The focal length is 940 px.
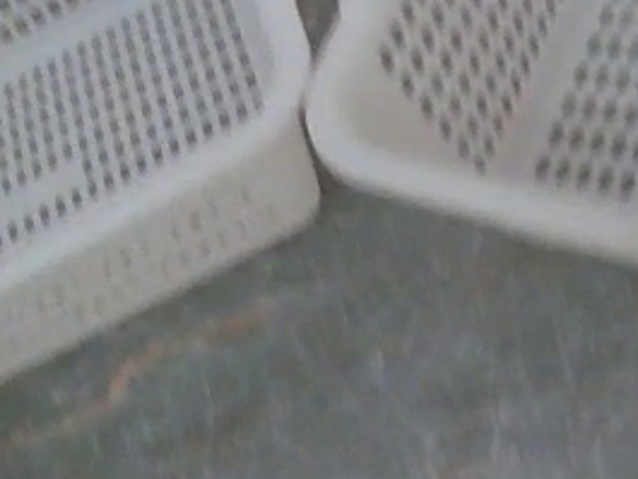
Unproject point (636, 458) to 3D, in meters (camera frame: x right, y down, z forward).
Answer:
(0.115, 0.080, 0.326)

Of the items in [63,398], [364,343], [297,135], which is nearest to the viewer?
[297,135]

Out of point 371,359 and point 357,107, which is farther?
point 371,359

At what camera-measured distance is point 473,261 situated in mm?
392

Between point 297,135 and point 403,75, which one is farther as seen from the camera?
point 297,135

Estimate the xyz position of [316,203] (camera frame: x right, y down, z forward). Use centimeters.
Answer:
(0.0, -1.5, 42.4)

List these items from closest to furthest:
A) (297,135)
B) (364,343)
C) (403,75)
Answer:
(403,75) → (297,135) → (364,343)

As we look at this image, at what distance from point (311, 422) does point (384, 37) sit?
0.158 m

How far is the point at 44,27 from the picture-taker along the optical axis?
0.553 metres

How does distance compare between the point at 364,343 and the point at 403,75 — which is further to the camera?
the point at 364,343

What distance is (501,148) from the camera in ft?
1.276

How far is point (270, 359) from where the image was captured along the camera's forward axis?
1.353 feet

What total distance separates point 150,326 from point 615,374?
21.5 cm

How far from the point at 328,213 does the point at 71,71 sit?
0.191 meters

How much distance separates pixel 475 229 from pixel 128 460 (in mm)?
181

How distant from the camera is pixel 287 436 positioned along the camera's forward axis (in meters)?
0.392

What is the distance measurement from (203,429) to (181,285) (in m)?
0.067

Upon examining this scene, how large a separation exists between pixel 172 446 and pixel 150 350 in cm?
4.9

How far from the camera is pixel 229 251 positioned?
42.0 centimetres

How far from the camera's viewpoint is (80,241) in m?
0.339

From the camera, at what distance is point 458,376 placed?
1.219 feet

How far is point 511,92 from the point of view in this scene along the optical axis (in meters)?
0.390

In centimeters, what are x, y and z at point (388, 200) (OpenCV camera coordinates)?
(3.2, -1.7, 42.4)
